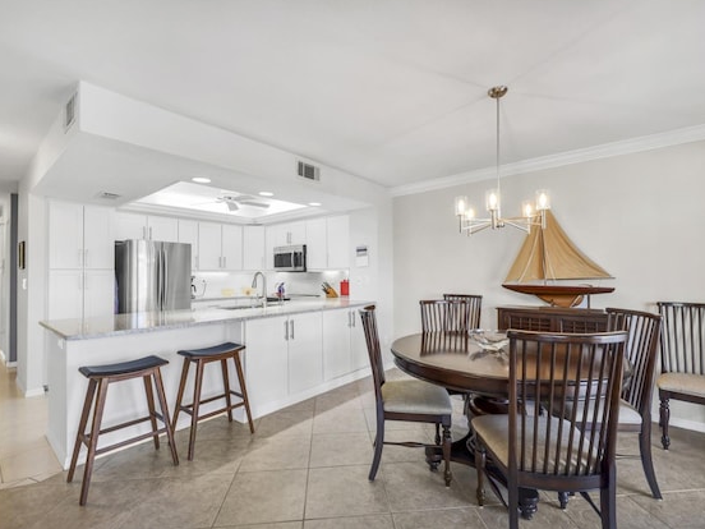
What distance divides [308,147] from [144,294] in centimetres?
297

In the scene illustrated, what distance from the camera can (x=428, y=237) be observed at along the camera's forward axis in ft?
14.8

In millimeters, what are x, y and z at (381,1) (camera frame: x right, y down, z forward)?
(128, -1146, 1550)

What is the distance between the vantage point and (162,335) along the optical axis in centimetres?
287

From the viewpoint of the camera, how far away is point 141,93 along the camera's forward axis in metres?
2.30

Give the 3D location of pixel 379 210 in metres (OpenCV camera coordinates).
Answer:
(0.37, -0.71, 4.68)

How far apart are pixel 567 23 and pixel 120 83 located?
8.13ft

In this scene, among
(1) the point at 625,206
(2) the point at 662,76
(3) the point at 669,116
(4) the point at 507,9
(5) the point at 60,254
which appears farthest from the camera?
(5) the point at 60,254

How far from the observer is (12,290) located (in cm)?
509

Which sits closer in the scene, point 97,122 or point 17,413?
point 97,122

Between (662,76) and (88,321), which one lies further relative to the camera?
(88,321)

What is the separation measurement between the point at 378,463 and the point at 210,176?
2.57m

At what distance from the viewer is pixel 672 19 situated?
1630mm

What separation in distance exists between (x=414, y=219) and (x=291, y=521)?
3.59 meters

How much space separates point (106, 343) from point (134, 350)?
20cm

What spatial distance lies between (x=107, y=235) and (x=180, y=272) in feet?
3.20

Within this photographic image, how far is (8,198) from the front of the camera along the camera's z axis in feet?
17.8

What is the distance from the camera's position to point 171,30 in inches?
68.0

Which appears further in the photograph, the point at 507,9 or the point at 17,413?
the point at 17,413

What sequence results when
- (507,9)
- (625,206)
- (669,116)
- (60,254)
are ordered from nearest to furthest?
(507,9)
(669,116)
(625,206)
(60,254)

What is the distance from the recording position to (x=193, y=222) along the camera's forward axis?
5.55 meters

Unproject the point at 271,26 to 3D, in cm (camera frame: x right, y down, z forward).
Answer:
(-38, -113, 171)

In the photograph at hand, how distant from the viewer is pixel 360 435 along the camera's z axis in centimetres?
280
